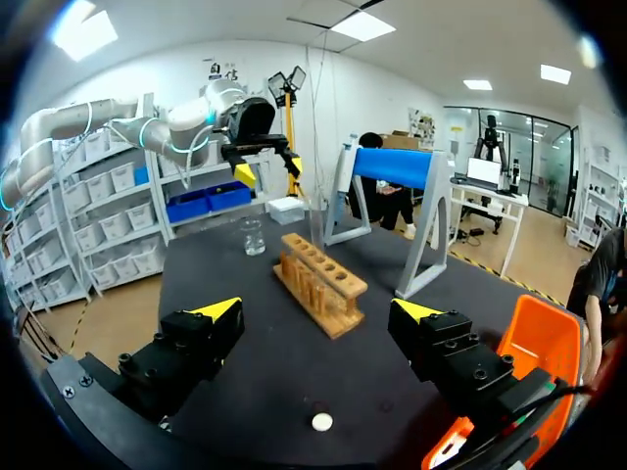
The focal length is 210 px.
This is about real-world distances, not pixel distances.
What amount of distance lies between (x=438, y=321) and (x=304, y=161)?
2847 millimetres

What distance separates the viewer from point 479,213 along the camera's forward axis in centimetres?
239.4

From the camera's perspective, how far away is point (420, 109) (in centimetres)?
378.7

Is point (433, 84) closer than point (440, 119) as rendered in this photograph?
Yes

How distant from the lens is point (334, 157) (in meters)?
2.99

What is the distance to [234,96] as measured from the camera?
36.5 cm

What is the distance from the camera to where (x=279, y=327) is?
0.33 meters

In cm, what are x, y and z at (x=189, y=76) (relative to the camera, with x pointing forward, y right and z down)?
(155.5, -148.3, -175.8)

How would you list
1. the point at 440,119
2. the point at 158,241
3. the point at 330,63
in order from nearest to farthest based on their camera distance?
the point at 158,241 → the point at 330,63 → the point at 440,119

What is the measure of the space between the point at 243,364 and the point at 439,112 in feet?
20.45

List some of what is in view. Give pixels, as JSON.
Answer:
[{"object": "beaker", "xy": [253, 235]}, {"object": "stopper", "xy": [320, 422]}, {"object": "rack", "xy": [318, 281]}]

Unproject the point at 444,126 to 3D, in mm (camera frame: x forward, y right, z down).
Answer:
(4532, 3582, -2881)

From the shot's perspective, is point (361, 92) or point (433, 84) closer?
point (361, 92)

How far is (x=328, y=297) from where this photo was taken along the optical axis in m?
0.37

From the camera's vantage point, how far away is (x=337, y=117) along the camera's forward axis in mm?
2809

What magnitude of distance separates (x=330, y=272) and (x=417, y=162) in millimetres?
248

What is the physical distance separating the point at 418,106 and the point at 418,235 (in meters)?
4.92

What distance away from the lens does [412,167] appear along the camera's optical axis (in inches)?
13.35
